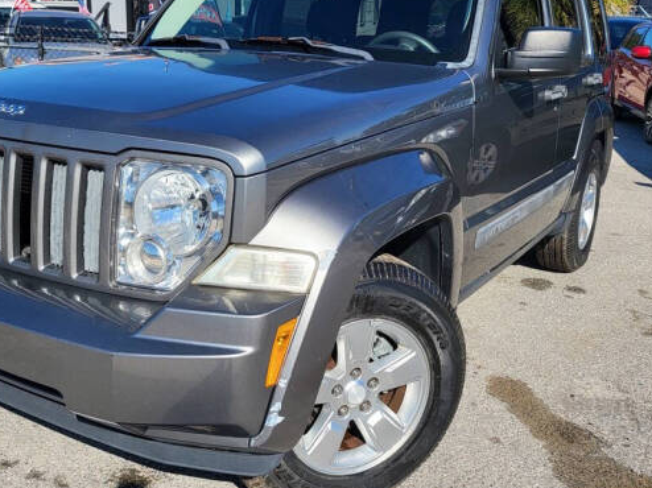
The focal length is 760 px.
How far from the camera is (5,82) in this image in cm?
250

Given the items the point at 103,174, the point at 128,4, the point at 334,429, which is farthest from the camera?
the point at 128,4

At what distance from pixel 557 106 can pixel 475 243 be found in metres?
1.19

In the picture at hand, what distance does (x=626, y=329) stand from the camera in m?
4.21

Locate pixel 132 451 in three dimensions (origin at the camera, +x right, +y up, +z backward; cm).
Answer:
(-51, -54, -200)

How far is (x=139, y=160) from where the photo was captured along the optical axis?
1976 mm

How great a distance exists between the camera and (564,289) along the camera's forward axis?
15.7 feet

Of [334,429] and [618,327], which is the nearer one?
[334,429]

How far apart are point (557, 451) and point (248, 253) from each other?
1.64 m

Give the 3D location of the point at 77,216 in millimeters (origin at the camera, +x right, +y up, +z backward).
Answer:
(-678, 73, -2034)

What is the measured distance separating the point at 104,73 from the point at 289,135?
0.93 meters

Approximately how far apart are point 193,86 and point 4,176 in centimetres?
64

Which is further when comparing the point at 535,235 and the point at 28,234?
the point at 535,235

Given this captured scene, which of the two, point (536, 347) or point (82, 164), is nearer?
point (82, 164)

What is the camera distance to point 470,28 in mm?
3107

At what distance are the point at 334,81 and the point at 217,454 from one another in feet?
4.21

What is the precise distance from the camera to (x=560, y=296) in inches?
183

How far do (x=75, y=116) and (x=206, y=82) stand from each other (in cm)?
52

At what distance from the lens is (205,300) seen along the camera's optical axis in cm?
194

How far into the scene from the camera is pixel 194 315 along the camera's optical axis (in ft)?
6.23

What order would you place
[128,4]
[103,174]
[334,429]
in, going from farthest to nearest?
1. [128,4]
2. [334,429]
3. [103,174]

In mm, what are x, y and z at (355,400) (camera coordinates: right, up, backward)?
(90, -487, -2436)

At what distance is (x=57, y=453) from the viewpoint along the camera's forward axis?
9.03ft
